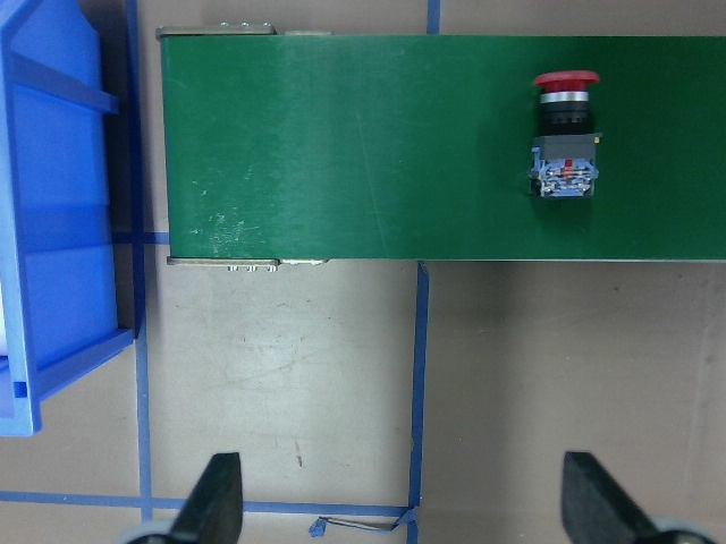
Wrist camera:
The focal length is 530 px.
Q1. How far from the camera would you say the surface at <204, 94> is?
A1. about 35.7 cm

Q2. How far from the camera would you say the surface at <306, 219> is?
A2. about 36.6 cm

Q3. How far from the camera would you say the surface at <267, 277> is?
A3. about 44.2 cm

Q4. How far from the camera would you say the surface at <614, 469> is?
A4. about 45.9 cm

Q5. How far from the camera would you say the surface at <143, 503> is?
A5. about 47.1 cm

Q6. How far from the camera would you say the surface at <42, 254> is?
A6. about 34.0 cm

